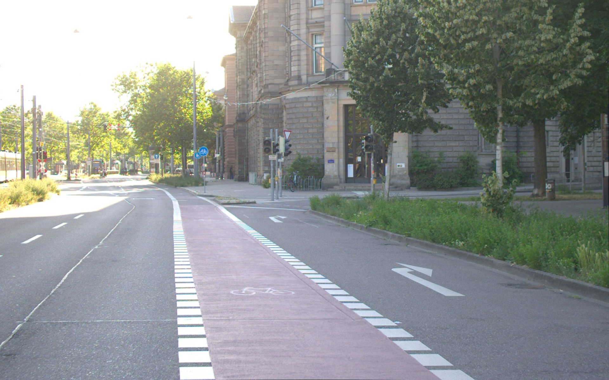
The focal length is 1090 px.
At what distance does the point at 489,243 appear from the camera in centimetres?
1868

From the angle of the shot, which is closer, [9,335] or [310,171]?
[9,335]

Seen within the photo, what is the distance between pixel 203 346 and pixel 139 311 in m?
2.39

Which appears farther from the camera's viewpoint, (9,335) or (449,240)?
(449,240)

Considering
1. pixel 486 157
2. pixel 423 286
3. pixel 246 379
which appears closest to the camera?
pixel 246 379

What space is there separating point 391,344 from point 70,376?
290 centimetres

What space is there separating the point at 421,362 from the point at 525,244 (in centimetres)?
955

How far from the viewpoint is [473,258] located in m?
19.3

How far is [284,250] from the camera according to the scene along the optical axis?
2028 centimetres

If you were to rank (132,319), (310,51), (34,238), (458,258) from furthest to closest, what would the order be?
(310,51) > (34,238) > (458,258) > (132,319)

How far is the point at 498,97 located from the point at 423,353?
50.7ft

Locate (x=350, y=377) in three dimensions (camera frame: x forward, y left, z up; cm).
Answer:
(798, -35, -140)

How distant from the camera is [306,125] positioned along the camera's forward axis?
238ft

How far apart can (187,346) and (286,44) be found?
70923 millimetres

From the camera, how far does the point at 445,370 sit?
8344mm

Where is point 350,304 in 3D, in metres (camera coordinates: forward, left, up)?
(12.38, -0.55, -1.34)

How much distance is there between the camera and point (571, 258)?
15563 millimetres

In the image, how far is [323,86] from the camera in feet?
235

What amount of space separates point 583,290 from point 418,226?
1052 cm

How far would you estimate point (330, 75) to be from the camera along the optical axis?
7186 cm

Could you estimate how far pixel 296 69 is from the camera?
251 feet

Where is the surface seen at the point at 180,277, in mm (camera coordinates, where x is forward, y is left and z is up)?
(15132, 1702, -1260)

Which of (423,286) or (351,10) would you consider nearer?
(423,286)
